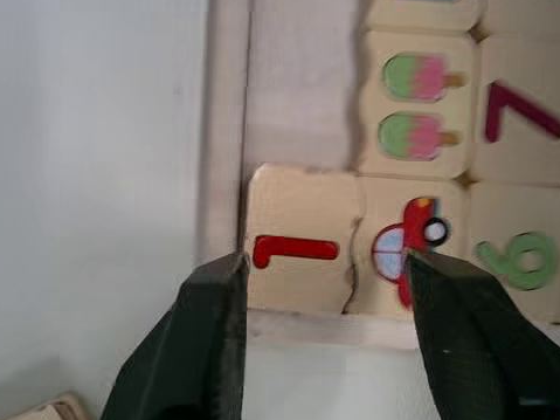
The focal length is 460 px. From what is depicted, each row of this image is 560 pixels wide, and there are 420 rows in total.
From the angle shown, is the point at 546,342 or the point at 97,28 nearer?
the point at 546,342

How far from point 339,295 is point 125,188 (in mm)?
60

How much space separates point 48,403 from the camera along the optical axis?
4.60 inches

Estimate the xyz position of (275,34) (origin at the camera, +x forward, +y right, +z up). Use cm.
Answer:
(11.2, -0.1, 4.2)

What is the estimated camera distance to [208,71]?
11.3 cm

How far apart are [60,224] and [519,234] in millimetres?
115

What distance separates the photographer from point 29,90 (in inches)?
4.49

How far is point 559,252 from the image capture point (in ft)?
0.38

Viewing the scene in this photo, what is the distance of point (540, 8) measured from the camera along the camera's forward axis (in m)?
0.11

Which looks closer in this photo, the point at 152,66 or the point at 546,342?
the point at 546,342

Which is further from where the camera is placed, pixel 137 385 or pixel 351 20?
pixel 351 20

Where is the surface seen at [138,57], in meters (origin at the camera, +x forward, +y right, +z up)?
(0.113, -0.035, 0.037)

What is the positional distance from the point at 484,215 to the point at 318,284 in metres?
0.04

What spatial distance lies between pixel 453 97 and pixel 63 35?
9.6cm

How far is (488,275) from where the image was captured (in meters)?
0.08

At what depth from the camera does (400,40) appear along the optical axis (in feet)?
0.36

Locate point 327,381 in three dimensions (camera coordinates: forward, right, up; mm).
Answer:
(120, 13, -45)

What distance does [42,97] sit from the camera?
114 mm

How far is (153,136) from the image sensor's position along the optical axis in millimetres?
115

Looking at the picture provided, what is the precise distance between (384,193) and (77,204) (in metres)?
0.08

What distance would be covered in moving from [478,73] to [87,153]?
98 millimetres
